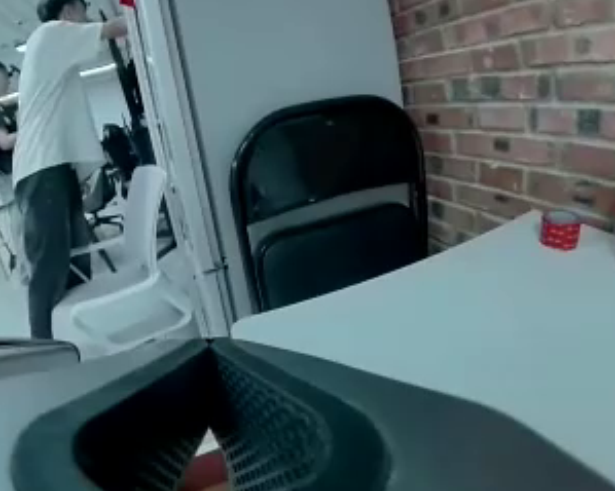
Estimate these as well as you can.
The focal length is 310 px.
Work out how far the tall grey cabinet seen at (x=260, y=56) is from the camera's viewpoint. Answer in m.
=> Approximately 0.519 meters.
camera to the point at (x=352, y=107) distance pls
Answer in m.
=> Its depth is about 0.592 meters.
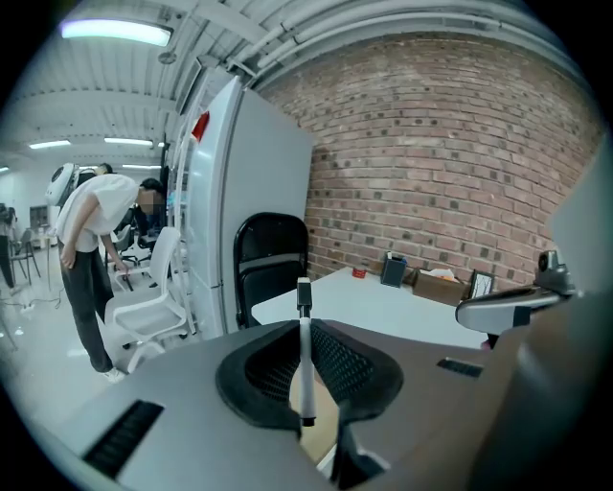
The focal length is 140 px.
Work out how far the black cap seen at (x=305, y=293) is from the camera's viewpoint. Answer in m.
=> Approximately 0.135 meters.
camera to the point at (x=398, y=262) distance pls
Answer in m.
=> Its depth is about 0.548 meters.
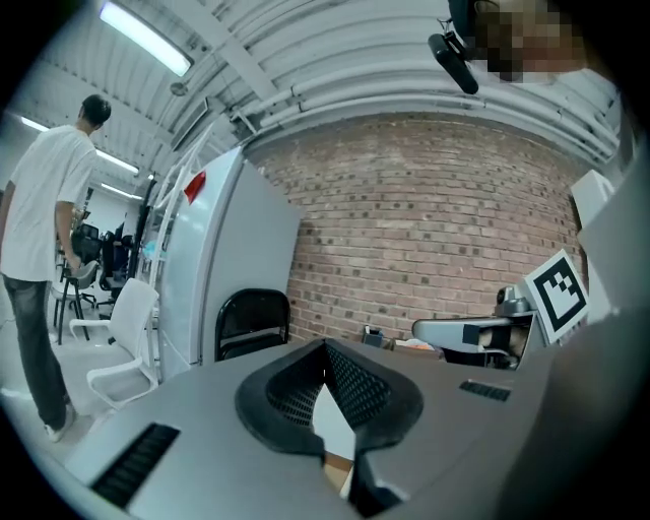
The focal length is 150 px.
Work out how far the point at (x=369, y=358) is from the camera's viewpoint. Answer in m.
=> Approximately 0.075 meters.
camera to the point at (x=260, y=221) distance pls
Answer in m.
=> Its depth is about 0.665 meters.
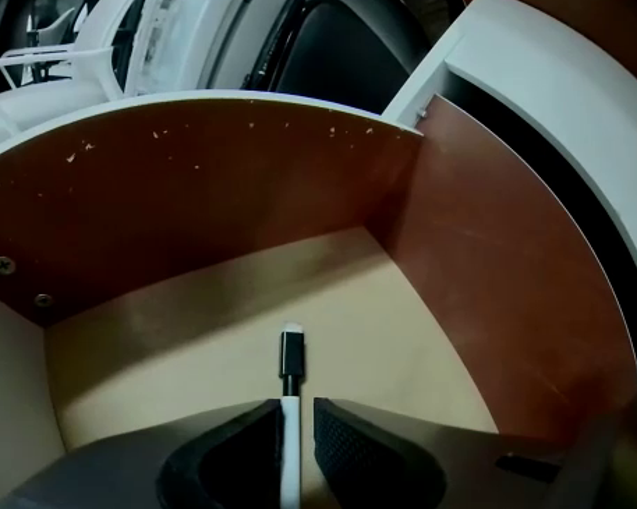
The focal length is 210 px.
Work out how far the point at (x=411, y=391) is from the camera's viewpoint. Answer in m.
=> Approximately 0.133 meters.
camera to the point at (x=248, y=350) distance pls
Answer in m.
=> Its depth is about 0.114 meters.
